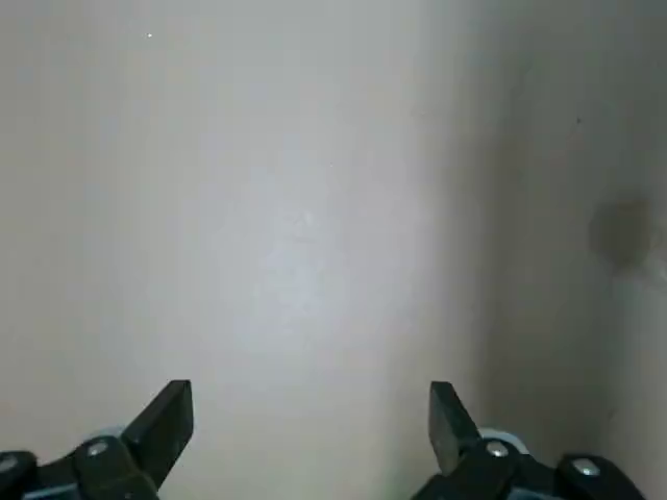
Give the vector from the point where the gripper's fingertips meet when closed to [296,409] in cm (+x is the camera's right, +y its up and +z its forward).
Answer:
(-5.1, -18.4, 45.8)

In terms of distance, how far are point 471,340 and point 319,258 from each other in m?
0.238

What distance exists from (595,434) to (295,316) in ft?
1.502

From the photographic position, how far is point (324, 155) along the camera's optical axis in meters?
0.521

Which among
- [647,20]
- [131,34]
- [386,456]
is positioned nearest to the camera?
[647,20]

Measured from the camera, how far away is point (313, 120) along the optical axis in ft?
1.680

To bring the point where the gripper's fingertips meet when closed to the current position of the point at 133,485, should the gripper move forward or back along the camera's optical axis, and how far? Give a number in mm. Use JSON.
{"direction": "back", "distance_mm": 80}

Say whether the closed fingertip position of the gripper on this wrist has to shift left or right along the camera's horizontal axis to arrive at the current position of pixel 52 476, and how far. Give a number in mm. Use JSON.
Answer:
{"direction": "left", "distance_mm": 58}

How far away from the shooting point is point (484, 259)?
52.8cm

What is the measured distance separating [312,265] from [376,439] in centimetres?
28.6

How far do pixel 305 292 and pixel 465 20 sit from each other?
391 millimetres

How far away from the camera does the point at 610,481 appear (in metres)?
0.084

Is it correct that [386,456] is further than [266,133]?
Yes

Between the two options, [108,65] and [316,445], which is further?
[316,445]

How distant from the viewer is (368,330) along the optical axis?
0.570 metres

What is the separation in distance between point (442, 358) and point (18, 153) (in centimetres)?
66.7

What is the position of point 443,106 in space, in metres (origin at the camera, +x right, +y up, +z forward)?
(0.132, 0.182, 0.490)

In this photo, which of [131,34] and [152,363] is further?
[152,363]

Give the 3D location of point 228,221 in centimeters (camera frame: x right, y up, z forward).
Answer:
(-14.6, 4.7, 55.6)

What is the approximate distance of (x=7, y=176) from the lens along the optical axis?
0.579 m

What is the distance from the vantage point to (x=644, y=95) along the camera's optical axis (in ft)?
1.518

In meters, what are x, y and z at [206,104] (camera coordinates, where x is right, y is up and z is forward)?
(-0.167, 0.196, 0.522)

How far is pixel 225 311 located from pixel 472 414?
38.8cm

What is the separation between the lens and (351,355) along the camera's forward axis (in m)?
0.582

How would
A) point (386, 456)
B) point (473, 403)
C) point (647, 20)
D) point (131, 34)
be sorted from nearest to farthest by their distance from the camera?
point (647, 20) → point (131, 34) → point (473, 403) → point (386, 456)

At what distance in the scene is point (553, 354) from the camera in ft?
1.797

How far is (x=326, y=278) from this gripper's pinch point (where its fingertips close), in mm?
403
